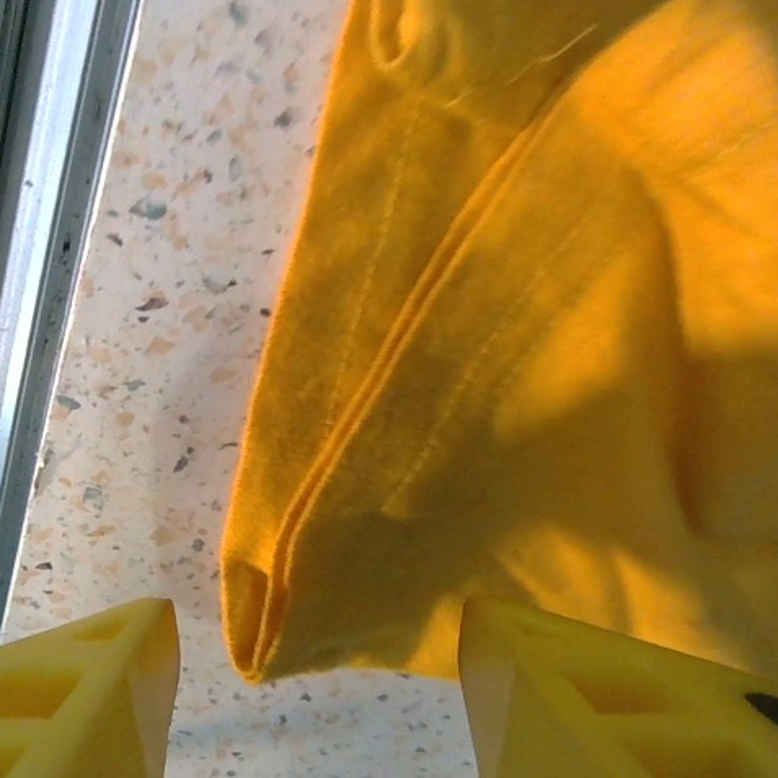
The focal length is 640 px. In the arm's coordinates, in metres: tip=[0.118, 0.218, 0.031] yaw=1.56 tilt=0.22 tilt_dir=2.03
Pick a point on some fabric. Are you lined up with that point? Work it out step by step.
Fabric: at (543, 385)
Going straight down, the gripper lands at: (301, 571)
Error right in the picture ≈ 0.042 m
Error up in the picture ≈ 0.028 m
Picture right, in the arm's axes = (cos(yaw), sin(yaw)) = (cos(1.56), sin(1.56)) = (0.011, 1.000)
Picture up, in the arm's axes = (-sin(yaw), cos(yaw)) = (-1.000, 0.011)
Move = error right * picture right + error up * picture up = 0.042 * (0.011, 1.000) + 0.028 * (-1.000, 0.011) = (-0.028, 0.042) m
Target = tip + move = (0.118, 0.218) + (-0.028, 0.042) = (0.090, 0.260) m
Length of the move = sqrt((-0.028)^2 + 0.042^2) = 0.050 m
Lined up (within 0.02 m)? 0.050 >= 0.02, so no
